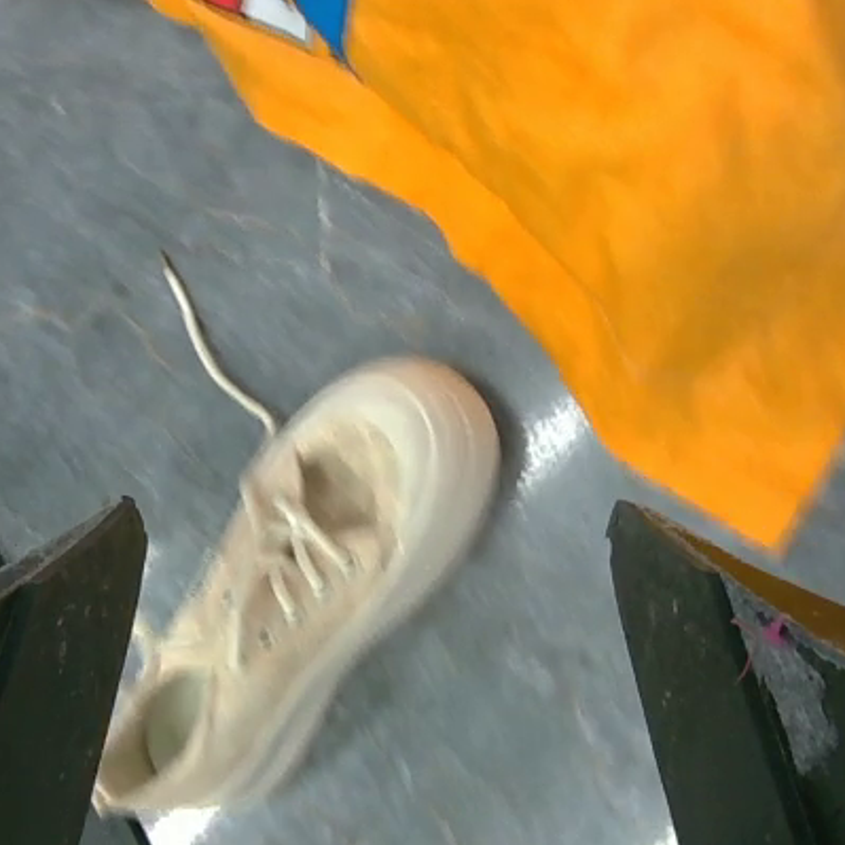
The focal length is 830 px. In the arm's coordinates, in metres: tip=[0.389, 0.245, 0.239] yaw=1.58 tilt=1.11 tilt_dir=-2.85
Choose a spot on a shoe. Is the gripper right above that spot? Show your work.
Shoe: pixel (363, 500)
Where the gripper would land: (640, 541)
Gap right in the picture: about -0.114 m
Gap up in the picture: about 0.020 m
Picture right, in the arm's axes = (cos(yaw), sin(yaw)) = (cos(1.58), sin(1.58)) = (-0.009, 1.000)
Picture up, in the arm's axes = (-sin(yaw), cos(yaw)) = (-1.000, -0.009)
Move = gap right * picture right + gap up * picture up = -0.114 * (-0.009, 1.000) + 0.020 * (-1.000, -0.009) = (-0.019, -0.114) m
Target = tip + move = (0.389, 0.245) + (-0.019, -0.114) = (0.370, 0.131) m
Distance to move = sqrt((-0.019)^2 + (-0.114)^2) = 0.116 m
Lined up (within 0.02 m)? 0.116 >= 0.02, so no
